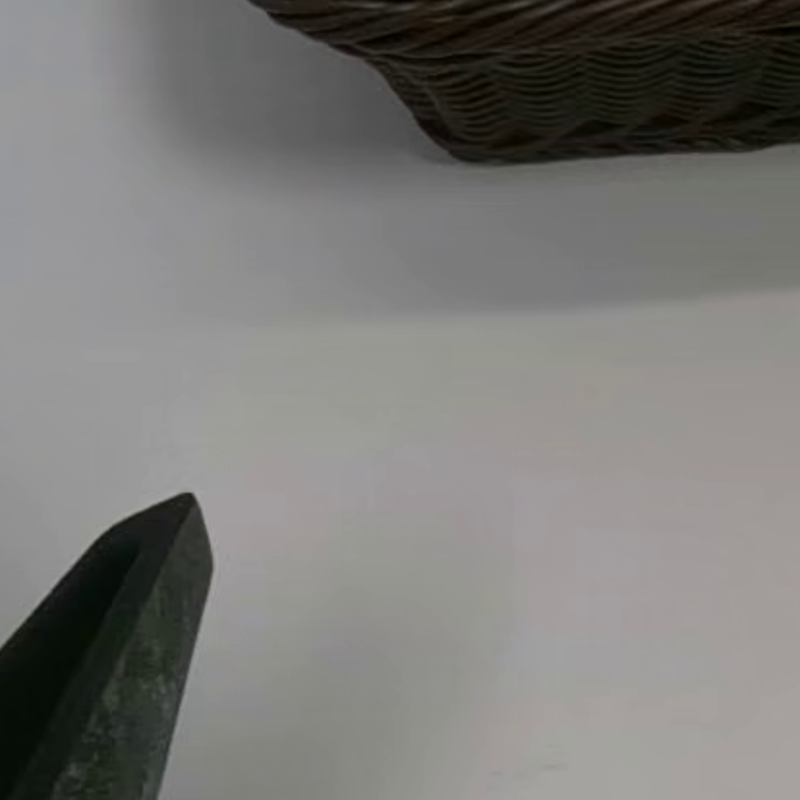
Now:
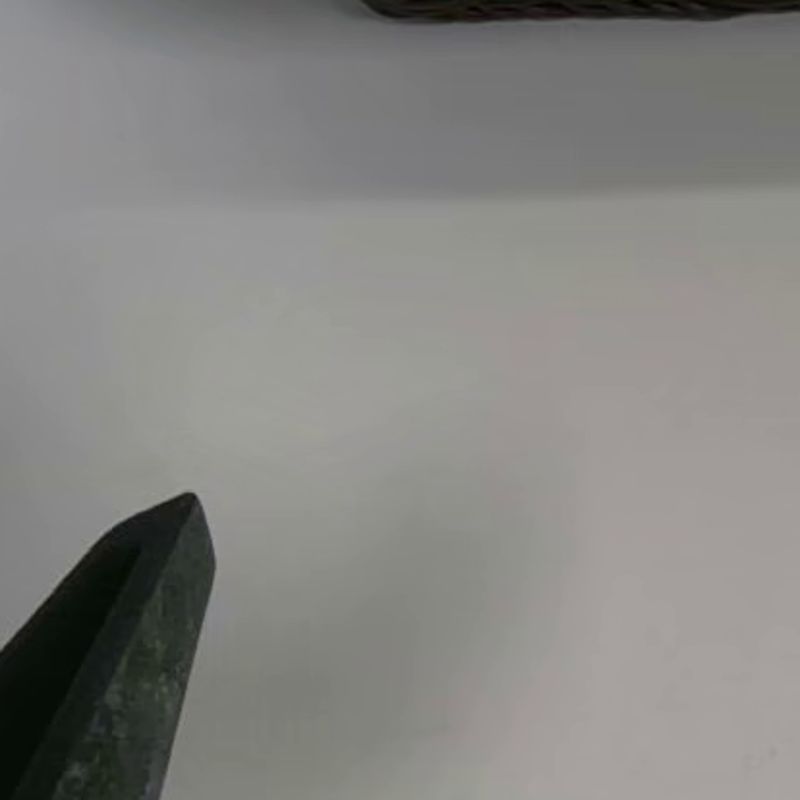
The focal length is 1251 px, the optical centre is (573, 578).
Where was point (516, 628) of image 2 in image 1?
[609, 677]
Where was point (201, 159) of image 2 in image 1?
[311, 287]
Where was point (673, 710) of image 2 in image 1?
[752, 742]
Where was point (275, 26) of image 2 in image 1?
[369, 173]
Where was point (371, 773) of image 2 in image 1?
out of view
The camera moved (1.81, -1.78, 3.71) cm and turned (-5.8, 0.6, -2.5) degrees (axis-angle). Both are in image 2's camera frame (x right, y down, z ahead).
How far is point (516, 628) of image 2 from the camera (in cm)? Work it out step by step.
In image 1: (609, 677)
Lens distortion: small
Corrected for the turn = (609, 677) rotated by (5.8, -0.6, 2.5) degrees = (594, 551)
Disparity in x = 594 - 516 = 78 px
Pixels from centre = 594 - 573 = 21 px
Depth = (focal length · move right - pixels from centre · move ahead) / disparity = (1251 · 1.81 - 21 · 3.71) / 78 = (2264.31 - 77.91) / 78 = 2186.4 / 78 = 28.0 cm
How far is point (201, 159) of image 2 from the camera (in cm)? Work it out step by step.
In image 1: (311, 287)
Lens distortion: small
Corrected for the turn = (311, 287) rotated by (5.8, -0.6, 2.5) degrees = (305, 137)
Disparity in x = 305 - 201 = 104 px
Pixels from centre = 305 - 573 = -268 px
Depth = (focal length · move right - pixels from centre · move ahead) / disparity = (1251 · 1.81 - (-268) · 3.71) / 104 = (2264.31 - (-994.28)) / 104 = 3258.59 / 104 = 31.3 cm
